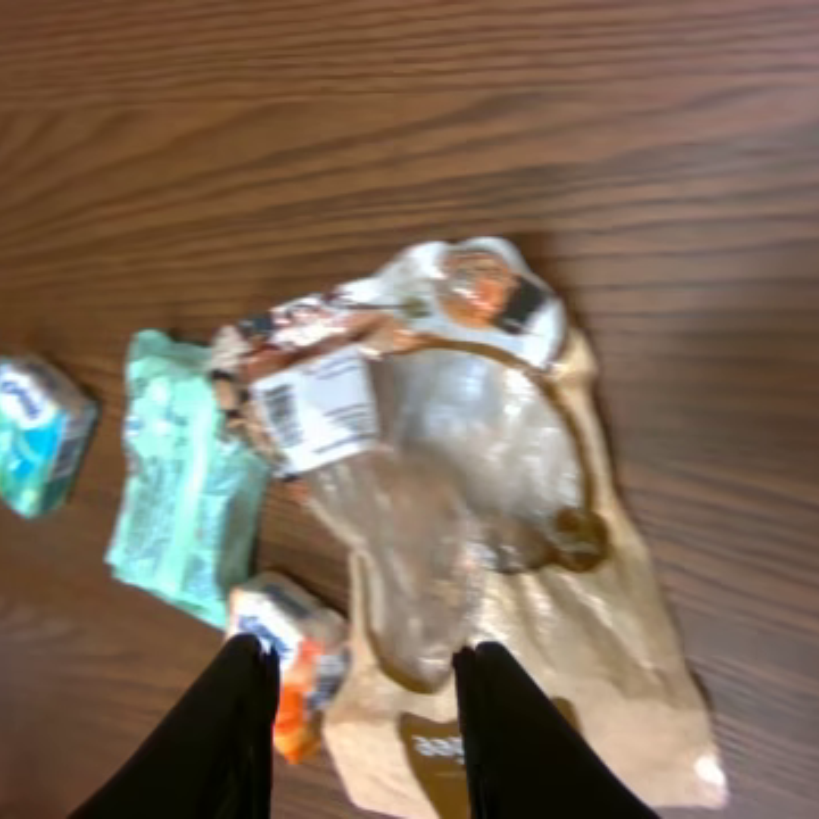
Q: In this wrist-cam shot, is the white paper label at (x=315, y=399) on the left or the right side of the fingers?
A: Left.
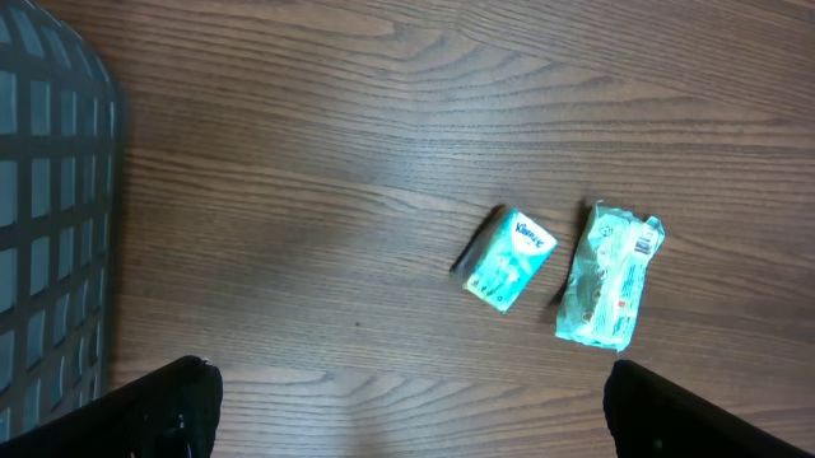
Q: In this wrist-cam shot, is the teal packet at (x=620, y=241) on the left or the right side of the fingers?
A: Right.
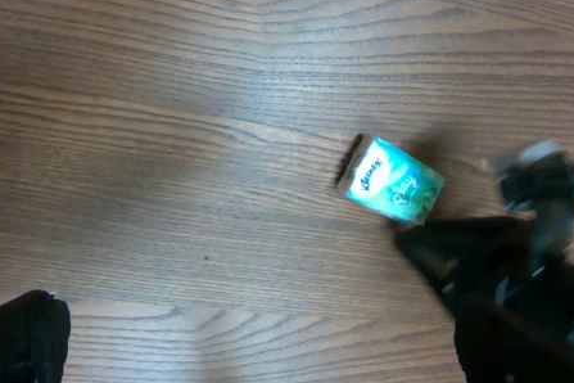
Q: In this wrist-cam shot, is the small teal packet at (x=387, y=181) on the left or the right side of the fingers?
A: Right.
